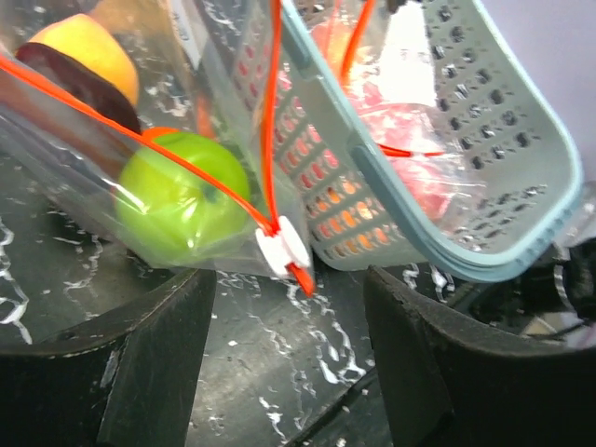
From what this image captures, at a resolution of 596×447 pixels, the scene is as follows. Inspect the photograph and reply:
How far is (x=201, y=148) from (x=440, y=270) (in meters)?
0.33

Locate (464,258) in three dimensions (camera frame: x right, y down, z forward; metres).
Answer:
(0.101, 0.019, 0.211)

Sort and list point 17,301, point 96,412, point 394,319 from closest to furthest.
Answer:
1. point 96,412
2. point 394,319
3. point 17,301

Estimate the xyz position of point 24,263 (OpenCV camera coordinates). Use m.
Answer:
(-0.201, 0.028, 0.272)

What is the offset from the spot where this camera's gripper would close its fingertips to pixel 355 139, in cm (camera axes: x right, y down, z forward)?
(4.0, -7.1, 7.0)

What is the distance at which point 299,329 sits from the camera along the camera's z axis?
13.54 inches

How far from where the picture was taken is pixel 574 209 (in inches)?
10.62

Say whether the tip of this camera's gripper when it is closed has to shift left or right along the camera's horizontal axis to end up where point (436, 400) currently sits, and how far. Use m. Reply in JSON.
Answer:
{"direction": "right", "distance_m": 0.030}

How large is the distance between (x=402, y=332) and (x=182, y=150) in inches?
6.60

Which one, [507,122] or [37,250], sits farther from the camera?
[507,122]

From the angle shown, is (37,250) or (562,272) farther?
(562,272)

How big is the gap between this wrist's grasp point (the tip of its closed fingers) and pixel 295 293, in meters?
0.21

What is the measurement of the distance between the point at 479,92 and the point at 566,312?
281mm

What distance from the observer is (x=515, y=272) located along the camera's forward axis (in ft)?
0.75

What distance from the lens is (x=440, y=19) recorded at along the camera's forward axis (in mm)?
323

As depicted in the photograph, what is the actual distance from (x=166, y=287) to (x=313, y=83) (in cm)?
16.2

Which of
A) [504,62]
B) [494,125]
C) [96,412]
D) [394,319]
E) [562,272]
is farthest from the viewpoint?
[562,272]

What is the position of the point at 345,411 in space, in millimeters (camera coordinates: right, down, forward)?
(52, 175, 343)

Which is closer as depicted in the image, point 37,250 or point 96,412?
point 96,412

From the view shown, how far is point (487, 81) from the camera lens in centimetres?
31.9

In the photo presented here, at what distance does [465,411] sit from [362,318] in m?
0.32

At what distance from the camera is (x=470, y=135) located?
0.35m

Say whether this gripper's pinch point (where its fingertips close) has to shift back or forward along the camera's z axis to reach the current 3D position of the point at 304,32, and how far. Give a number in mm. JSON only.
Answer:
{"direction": "forward", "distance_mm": 66}

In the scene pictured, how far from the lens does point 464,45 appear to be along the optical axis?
31.9 centimetres

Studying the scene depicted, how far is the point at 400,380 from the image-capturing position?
9.1 cm

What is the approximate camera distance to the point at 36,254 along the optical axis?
276 mm

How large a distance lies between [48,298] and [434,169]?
1.118 feet
